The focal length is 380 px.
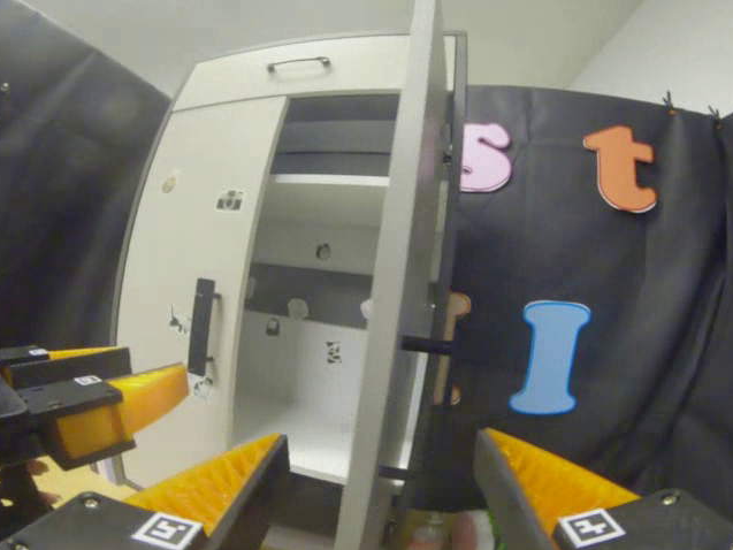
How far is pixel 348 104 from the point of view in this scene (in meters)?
0.505

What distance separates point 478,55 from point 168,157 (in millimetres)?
1977

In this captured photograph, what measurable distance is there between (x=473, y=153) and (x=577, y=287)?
1.459 feet

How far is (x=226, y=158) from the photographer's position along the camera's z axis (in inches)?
19.52

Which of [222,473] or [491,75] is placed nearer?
[222,473]

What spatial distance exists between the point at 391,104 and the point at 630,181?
60.2 cm

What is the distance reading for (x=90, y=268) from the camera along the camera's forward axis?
948 millimetres

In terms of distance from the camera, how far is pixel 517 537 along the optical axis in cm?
7.4

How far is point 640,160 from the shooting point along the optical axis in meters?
0.665

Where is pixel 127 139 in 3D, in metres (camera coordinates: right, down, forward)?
(-0.852, -0.547, 1.012)

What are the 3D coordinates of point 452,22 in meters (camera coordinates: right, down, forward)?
(0.436, -1.539, 1.475)

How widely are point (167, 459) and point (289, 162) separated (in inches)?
28.36

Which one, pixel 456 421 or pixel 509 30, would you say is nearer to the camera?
pixel 456 421

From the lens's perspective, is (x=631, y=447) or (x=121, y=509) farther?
(x=631, y=447)

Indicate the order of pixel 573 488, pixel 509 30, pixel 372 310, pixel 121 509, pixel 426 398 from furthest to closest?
1. pixel 509 30
2. pixel 426 398
3. pixel 372 310
4. pixel 573 488
5. pixel 121 509

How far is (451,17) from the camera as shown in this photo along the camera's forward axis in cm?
144.3

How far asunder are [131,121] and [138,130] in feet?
0.170

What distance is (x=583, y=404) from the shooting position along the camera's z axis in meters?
0.664

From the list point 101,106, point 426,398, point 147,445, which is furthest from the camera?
point 101,106

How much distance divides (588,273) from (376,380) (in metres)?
0.722

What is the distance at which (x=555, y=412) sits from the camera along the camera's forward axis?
68.6 cm

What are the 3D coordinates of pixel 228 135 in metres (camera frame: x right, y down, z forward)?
(-0.217, -0.247, 0.505)

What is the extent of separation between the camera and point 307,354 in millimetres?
734
